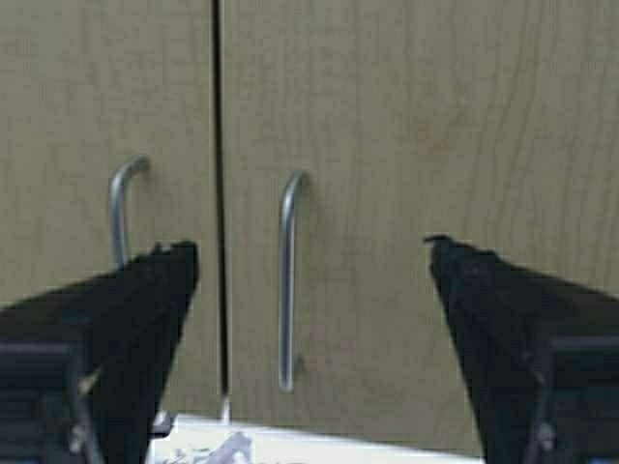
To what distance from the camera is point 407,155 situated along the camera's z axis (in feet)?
0.915

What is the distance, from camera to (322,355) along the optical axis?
316 millimetres

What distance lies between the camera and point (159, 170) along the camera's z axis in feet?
0.994

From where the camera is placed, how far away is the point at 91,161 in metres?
0.307

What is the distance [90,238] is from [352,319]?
141mm

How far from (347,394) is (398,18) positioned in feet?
0.615

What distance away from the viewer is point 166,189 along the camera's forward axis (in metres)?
0.305

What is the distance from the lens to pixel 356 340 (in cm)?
30.9

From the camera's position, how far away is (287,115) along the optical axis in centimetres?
28.4

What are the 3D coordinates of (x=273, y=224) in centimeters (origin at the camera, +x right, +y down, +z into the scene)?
(-3.2, 0.5, 30.2)

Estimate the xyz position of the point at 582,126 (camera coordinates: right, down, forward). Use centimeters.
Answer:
(10.1, -3.7, 25.9)

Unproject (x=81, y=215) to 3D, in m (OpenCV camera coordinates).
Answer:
(-0.131, 0.000, 0.317)

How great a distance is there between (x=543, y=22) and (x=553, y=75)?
22 mm

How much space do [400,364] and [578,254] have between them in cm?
10.0

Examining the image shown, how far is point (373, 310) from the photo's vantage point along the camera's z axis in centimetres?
30.3

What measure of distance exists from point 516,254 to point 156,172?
17.5cm

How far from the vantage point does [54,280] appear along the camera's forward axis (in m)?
0.330
